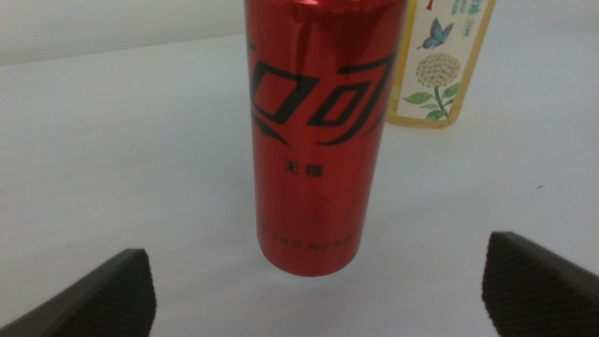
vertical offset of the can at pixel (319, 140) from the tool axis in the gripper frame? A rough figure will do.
up: 1 inch
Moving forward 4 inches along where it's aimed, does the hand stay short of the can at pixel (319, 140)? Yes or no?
no
